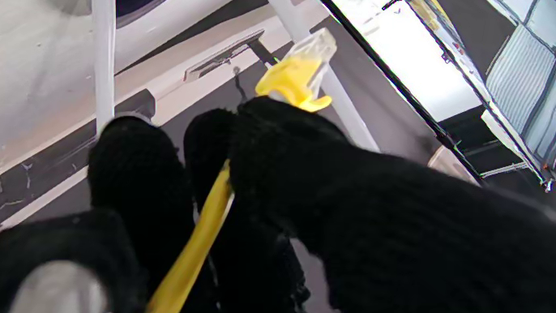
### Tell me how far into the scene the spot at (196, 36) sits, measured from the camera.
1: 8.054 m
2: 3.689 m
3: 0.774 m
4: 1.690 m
3

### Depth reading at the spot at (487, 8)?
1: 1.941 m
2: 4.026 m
1

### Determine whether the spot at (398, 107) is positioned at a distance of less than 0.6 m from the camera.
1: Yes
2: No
2

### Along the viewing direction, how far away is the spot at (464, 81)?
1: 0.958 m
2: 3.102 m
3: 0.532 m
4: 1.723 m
4

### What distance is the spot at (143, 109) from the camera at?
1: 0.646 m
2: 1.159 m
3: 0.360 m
1

